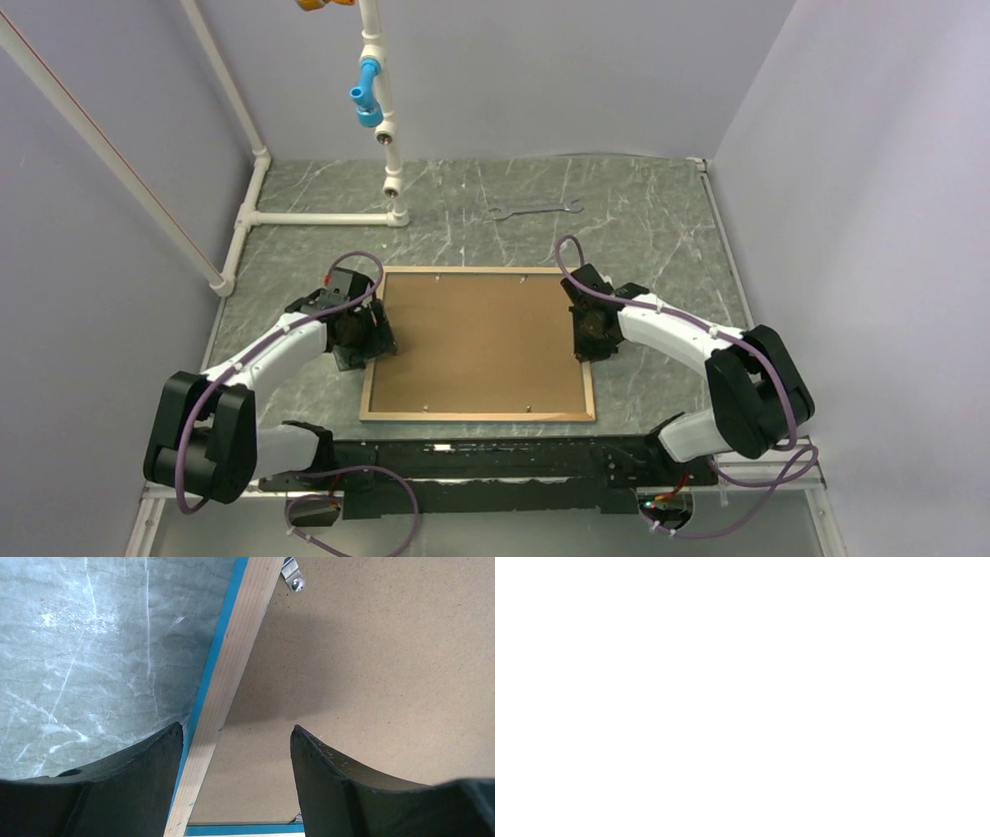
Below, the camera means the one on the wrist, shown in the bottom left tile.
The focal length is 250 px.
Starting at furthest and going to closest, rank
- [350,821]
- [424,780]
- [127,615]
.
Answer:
1. [424,780]
2. [127,615]
3. [350,821]

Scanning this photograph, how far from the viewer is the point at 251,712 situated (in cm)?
15.9

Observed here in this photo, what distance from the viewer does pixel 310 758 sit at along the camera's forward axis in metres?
0.102

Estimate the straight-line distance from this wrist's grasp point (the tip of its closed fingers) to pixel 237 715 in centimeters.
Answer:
1.1

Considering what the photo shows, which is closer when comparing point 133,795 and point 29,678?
point 133,795

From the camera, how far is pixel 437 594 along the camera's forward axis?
0.463ft

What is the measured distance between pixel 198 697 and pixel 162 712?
0.080 ft

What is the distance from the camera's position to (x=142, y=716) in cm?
14.9

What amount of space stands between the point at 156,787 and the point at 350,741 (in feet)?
0.479

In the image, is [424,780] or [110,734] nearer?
[110,734]

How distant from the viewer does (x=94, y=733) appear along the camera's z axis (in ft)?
0.486

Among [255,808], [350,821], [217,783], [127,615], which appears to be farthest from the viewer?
[255,808]

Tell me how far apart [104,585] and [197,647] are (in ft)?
0.159

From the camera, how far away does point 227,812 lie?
0.209 metres

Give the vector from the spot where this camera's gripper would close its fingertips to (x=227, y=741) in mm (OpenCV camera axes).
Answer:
(-6, 11, 18)

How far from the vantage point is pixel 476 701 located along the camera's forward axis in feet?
0.652

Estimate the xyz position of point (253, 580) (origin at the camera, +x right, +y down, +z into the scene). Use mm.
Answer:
(3, -54, 116)

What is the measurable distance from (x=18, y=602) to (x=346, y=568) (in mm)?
149

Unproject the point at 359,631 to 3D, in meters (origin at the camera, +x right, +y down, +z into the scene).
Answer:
(0.064, -0.038, 0.143)

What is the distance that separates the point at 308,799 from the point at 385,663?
0.105m

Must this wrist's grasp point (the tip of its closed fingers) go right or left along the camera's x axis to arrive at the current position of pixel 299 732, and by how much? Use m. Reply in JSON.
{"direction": "right", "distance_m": 0.032}

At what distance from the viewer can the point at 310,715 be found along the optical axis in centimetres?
17.0

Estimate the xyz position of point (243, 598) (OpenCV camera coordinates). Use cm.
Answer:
(-0.2, -4.7, 11.9)

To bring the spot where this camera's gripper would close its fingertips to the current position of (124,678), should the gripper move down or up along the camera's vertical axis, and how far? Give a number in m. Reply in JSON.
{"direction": "up", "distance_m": 0.028}

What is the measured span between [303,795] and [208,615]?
0.097 meters

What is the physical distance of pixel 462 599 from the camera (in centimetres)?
14.6

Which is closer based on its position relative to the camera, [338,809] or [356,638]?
[338,809]
